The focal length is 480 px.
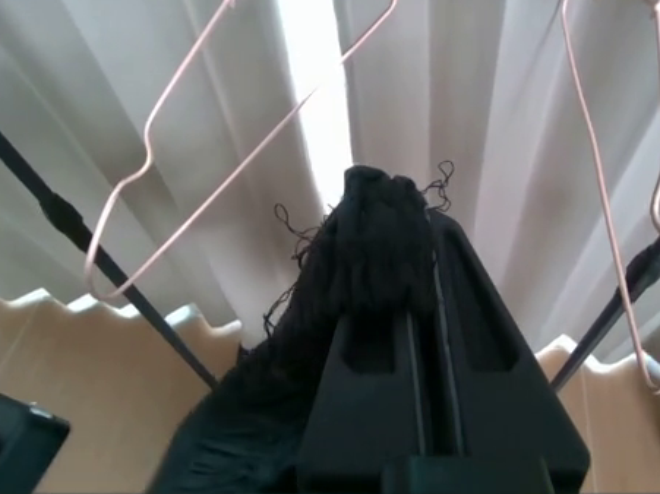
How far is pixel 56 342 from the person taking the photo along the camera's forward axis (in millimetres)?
1538

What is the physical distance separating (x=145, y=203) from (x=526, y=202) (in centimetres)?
69.6

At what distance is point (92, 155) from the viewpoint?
0.867 meters

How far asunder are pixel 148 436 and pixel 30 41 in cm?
102.6

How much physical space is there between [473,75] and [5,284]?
1.492 meters

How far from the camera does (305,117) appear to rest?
687mm

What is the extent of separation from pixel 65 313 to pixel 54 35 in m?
1.173

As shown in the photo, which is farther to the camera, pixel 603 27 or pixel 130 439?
pixel 130 439

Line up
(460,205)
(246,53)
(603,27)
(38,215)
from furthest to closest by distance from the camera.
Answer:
1. (38,215)
2. (460,205)
3. (246,53)
4. (603,27)

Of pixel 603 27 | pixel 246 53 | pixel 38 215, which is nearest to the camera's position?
pixel 603 27

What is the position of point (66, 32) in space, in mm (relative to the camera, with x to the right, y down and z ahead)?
(-336, -275, 637)

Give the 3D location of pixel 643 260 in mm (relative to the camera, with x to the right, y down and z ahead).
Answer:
(340, 15, 479)

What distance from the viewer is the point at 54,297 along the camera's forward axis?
1533 millimetres

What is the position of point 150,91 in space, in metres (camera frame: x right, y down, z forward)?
(-0.241, -0.212, 0.666)

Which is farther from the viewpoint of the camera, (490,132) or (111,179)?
(111,179)

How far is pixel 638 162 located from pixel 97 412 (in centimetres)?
144.6

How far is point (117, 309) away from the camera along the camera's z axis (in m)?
1.569

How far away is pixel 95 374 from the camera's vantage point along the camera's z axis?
57.28 inches

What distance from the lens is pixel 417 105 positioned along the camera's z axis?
2.163ft

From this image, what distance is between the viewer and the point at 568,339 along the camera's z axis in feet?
3.946

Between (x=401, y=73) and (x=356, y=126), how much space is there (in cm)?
9.8

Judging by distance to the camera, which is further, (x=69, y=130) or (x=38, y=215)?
(x=38, y=215)

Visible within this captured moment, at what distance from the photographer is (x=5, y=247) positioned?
4.168ft
